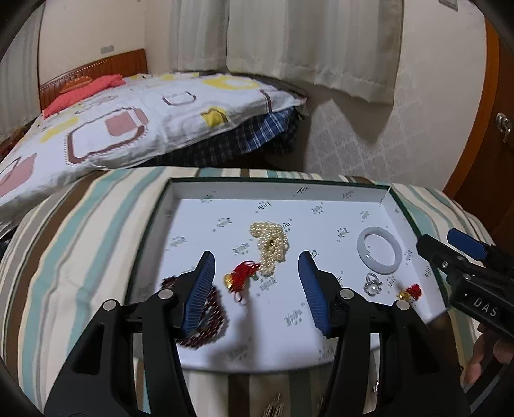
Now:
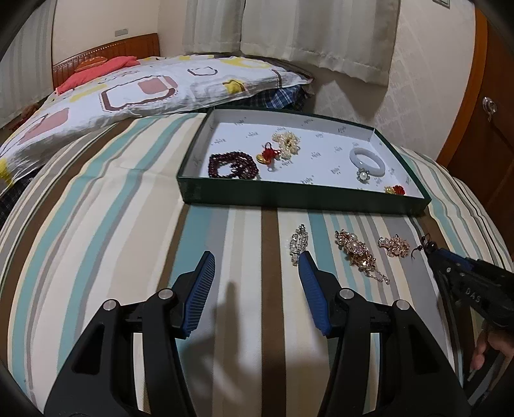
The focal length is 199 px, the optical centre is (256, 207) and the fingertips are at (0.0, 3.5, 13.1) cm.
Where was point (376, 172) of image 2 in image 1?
[388, 270]
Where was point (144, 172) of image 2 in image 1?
[91, 298]
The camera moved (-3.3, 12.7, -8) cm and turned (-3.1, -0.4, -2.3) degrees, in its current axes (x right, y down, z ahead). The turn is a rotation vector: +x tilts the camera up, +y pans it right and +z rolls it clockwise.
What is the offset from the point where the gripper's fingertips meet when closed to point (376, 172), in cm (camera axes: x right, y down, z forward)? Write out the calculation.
In image 1: (388, 270)
Lens distortion: too large to triangulate
Depth by eye ≈ 27.0 cm
Right of the camera ≈ 19.0 cm
Down from the camera ≈ -5.5 cm
From the fingertips = (right, down, depth) - fingertips = (19.0, -5.5, 27.0) - (0.0, 3.5, 13.1) = (19.0, -9.0, 13.9) cm
Between the fingers? no
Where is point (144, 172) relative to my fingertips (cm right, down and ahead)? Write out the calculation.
In image 1: (91, 298)
Lens distortion: too large to triangulate
Depth by eye ≈ 22.9 cm
Right of the camera ≈ -14.7 cm
Down from the camera ≈ -4.6 cm
From the fingertips = (right, down, depth) - fingertips = (-14.7, -4.6, 22.9) - (0.0, 3.5, 13.1) = (-14.7, -8.1, 9.8) cm
Between the fingers? no
